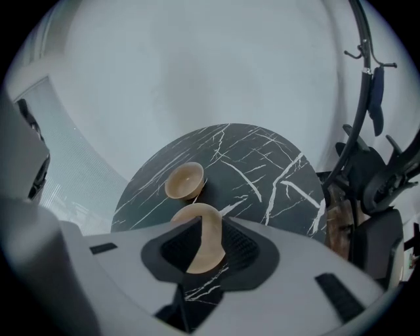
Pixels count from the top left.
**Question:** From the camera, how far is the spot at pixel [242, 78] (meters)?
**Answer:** Roughly 0.401 m.

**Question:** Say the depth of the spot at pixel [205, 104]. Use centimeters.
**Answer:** Somewhere near 54.6 cm.

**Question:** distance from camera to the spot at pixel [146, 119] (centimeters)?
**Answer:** 65.8 cm, roughly.

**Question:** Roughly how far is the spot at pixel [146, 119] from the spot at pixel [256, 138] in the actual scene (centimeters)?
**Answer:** About 80.1 cm, straight-line.

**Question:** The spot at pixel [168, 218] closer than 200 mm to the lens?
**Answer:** No

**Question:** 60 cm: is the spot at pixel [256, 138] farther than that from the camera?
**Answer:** No

